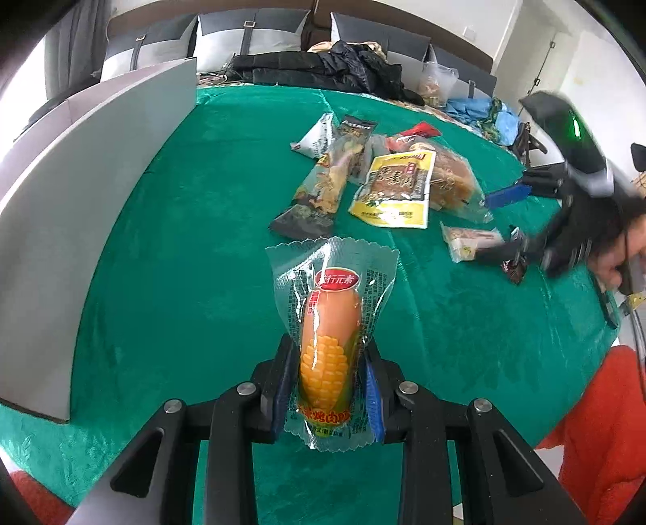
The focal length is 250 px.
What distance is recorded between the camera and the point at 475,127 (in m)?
1.010

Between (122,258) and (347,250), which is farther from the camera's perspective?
(122,258)

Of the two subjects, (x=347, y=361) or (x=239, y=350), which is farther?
(x=239, y=350)

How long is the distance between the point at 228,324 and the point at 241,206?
11.1 cm

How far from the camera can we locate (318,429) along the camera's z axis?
0.304 ft

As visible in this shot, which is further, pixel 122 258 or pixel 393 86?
pixel 393 86

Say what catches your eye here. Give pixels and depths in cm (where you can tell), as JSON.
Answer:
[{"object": "green tablecloth", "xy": [169, 251], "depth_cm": 16.6}, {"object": "large white box", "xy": [101, 170]}, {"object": "corn sausage packet", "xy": [330, 323], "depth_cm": 9.9}, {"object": "yellow packet", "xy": [393, 185], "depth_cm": 21.2}]

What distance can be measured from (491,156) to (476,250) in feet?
1.741

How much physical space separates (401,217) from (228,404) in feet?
0.599

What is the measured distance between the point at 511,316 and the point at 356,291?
198 mm

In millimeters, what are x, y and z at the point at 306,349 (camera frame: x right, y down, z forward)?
(-8, 30, 99)

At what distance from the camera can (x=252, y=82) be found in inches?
27.51

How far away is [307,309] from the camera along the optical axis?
4.13 inches

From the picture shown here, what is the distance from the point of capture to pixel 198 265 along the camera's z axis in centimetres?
16.4

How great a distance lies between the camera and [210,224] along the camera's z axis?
0.618 ft

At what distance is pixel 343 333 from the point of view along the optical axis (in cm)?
9.8

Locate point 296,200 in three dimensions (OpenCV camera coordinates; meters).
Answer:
(-0.025, -0.063, 0.196)

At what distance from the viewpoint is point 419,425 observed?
59 mm
